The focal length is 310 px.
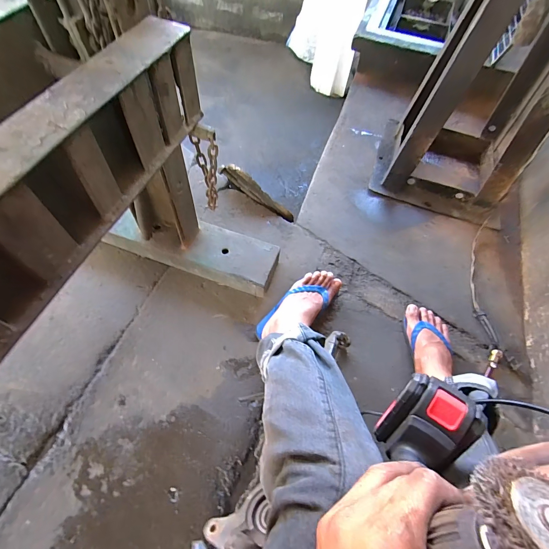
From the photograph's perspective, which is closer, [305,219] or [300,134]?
[305,219]

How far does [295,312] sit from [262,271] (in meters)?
0.136

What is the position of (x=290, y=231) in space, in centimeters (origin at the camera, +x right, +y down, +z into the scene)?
(4.8, -13.0, 93.7)

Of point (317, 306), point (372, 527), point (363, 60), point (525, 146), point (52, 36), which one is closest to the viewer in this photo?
point (372, 527)

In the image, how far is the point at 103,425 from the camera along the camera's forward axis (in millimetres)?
643

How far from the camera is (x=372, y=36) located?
1.397 m

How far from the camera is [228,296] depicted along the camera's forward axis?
0.818 metres

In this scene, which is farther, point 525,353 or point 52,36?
point 525,353

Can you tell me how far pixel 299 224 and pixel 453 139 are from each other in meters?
0.798

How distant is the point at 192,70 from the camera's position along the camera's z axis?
0.454 meters

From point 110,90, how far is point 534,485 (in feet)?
1.448

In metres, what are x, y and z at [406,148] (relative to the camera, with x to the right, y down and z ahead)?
(0.398, -0.379, 0.938)

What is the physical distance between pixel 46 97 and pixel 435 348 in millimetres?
775

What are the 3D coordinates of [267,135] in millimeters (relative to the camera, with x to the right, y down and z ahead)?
(-59, -1160, 2600)

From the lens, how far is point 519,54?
1233mm

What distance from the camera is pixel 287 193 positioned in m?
2.192

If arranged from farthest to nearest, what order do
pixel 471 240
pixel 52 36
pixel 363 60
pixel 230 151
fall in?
pixel 230 151
pixel 363 60
pixel 471 240
pixel 52 36

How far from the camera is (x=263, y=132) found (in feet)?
8.635

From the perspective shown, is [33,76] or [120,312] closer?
[33,76]

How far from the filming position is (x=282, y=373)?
1.517 feet

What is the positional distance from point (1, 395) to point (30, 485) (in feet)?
0.655

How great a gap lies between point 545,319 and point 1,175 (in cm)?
104.8

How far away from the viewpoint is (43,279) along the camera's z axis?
33.6 centimetres
